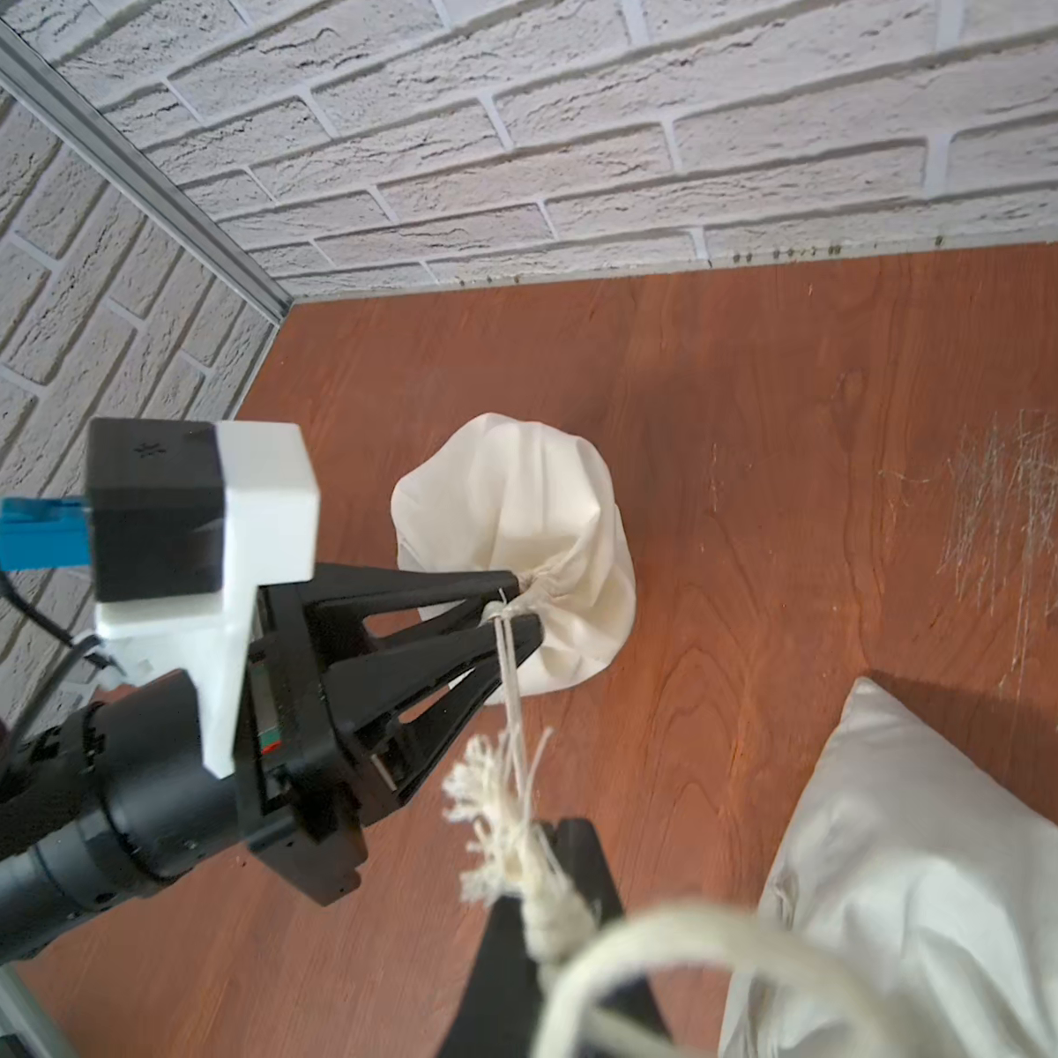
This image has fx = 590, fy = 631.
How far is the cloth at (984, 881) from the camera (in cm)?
22.3
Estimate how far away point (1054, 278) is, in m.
0.38
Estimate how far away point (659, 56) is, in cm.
39.8
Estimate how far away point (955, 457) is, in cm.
36.5
